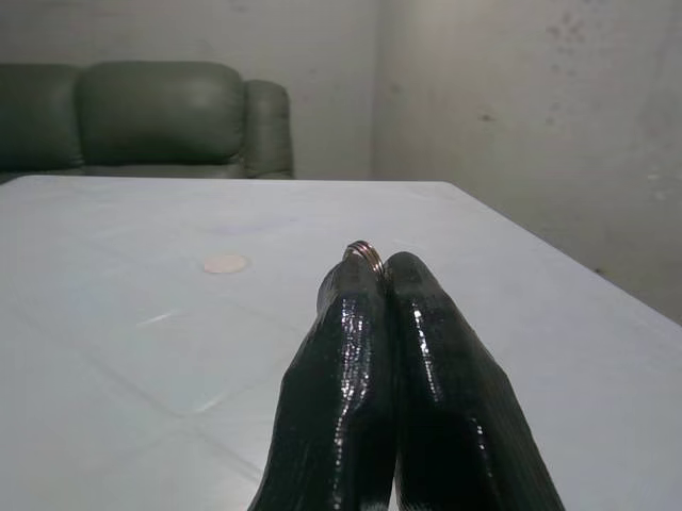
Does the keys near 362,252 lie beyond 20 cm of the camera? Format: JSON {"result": false}
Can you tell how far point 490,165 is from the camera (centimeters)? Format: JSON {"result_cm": 91.6}
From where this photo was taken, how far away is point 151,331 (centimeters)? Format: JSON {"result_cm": 33.7}
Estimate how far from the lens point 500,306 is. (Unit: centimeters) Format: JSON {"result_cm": 39.4}
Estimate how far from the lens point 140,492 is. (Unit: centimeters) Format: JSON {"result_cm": 21.1}
